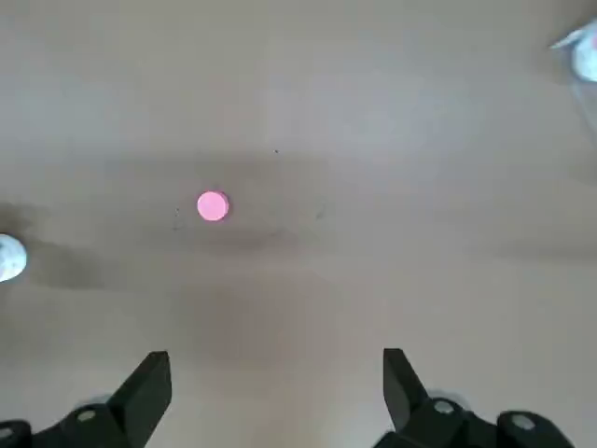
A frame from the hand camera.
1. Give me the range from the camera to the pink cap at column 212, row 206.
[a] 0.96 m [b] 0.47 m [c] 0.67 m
[b] 0.47 m
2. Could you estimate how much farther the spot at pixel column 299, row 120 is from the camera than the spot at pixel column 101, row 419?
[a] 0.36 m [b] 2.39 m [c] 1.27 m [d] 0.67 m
[a] 0.36 m
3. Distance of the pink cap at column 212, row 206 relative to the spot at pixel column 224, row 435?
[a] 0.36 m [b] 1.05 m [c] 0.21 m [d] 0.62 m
[a] 0.36 m
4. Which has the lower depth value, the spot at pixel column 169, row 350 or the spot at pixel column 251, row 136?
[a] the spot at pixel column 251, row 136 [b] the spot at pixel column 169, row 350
[a] the spot at pixel column 251, row 136
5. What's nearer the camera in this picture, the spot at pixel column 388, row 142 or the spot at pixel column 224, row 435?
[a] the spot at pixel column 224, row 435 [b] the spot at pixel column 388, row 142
[b] the spot at pixel column 388, row 142
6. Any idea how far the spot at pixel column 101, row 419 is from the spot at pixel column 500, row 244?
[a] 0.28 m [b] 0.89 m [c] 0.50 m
[c] 0.50 m
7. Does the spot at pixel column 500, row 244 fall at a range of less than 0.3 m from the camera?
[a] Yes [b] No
[b] No
